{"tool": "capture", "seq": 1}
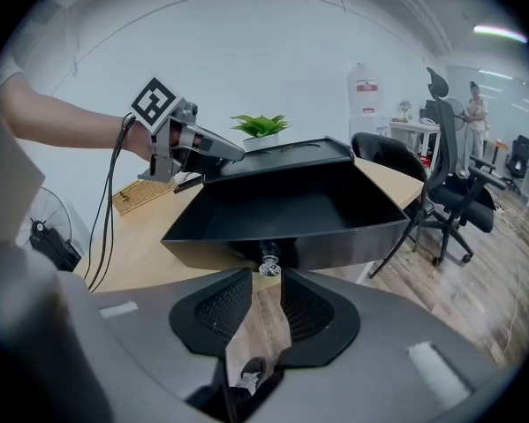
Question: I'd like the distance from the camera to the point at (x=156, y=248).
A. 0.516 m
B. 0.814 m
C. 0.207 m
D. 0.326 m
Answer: C

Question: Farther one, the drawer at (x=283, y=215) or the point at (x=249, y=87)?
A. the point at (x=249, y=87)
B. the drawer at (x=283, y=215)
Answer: A

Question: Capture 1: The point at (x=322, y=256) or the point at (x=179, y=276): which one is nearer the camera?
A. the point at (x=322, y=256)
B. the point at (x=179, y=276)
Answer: A

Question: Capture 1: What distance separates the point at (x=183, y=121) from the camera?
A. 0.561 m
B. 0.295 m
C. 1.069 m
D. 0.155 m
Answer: D

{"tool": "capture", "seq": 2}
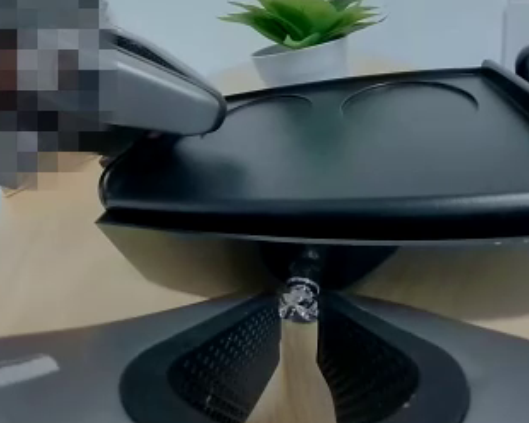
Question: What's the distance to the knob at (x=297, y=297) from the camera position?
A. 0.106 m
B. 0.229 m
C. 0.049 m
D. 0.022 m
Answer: A

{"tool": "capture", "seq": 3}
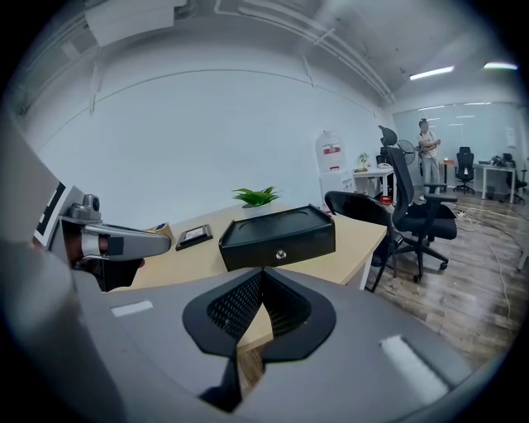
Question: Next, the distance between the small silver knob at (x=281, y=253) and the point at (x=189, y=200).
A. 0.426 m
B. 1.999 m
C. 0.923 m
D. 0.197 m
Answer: C

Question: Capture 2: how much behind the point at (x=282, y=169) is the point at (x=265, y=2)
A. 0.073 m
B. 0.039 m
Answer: A

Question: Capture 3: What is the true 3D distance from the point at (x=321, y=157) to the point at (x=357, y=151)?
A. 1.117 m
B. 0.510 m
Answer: A

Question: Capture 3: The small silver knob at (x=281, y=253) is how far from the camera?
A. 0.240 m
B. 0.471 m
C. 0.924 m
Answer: A

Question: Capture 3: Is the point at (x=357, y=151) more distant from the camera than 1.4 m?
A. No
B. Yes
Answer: B

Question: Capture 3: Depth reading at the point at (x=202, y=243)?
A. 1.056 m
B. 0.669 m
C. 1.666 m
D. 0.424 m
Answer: D

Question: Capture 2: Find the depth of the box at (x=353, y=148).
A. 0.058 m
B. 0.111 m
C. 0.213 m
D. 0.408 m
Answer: B

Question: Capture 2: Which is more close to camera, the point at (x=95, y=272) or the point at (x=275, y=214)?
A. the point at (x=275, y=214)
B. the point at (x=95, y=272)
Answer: A

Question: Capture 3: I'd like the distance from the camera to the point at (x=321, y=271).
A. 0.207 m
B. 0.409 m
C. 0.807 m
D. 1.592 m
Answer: A

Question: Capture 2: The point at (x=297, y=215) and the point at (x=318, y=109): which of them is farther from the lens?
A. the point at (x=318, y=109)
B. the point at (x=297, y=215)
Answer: A

